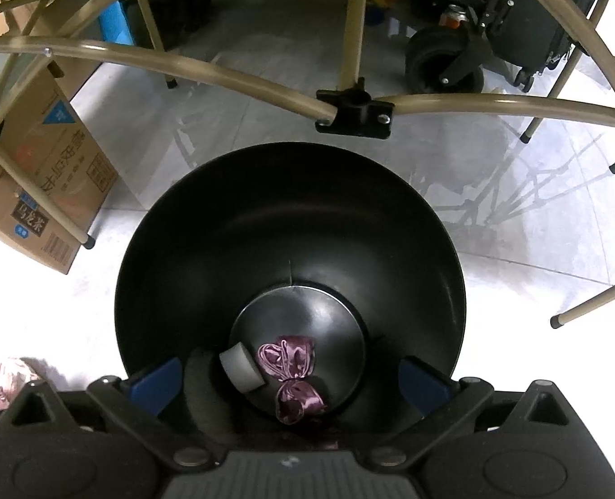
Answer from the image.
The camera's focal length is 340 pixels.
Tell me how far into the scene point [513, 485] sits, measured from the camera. 0.039 m
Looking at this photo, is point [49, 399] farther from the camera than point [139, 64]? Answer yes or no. no
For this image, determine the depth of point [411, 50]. 0.584 m
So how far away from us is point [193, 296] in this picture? 0.295 m
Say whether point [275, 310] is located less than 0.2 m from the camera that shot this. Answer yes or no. no
